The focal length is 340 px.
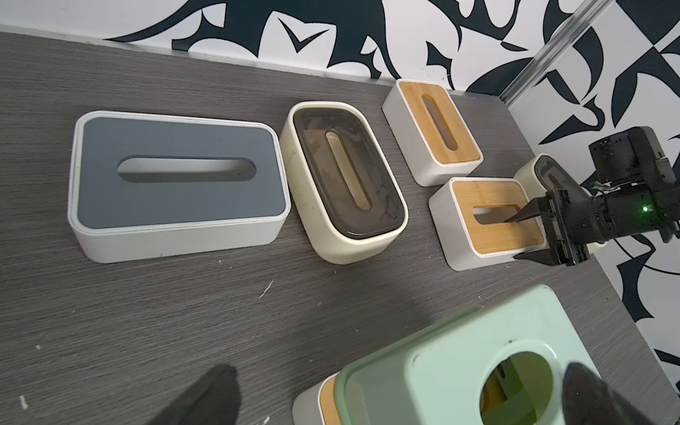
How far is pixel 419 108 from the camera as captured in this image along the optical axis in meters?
0.561

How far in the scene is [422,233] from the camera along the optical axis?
1.689ft

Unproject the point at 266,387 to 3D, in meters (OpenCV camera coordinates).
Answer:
(-0.067, 0.157, 0.349)

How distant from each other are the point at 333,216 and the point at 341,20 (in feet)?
1.153

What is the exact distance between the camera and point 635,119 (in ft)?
2.047

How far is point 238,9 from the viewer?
49.8 cm

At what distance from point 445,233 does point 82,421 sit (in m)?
0.429

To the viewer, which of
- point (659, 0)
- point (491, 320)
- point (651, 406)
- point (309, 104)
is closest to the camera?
point (491, 320)

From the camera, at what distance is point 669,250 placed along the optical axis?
59.4 centimetres

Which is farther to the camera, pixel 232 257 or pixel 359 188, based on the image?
pixel 359 188

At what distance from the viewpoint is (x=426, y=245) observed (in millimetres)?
506

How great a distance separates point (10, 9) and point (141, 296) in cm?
35.7

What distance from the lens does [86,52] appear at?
0.453 metres

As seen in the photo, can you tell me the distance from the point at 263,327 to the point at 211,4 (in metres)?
0.408

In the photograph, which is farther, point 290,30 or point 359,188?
point 290,30

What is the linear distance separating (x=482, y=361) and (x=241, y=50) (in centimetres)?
53.0

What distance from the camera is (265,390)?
0.348m

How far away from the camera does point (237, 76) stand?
52.5 cm

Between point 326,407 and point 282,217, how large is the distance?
0.578ft

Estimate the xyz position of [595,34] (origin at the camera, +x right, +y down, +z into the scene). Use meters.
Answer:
(0.588, -0.386, 0.675)

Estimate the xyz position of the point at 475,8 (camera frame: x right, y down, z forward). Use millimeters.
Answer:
(267, -376, 609)

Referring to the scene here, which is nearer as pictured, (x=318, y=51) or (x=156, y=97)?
(x=156, y=97)

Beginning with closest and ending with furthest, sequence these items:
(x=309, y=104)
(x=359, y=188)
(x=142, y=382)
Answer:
(x=142, y=382)
(x=359, y=188)
(x=309, y=104)
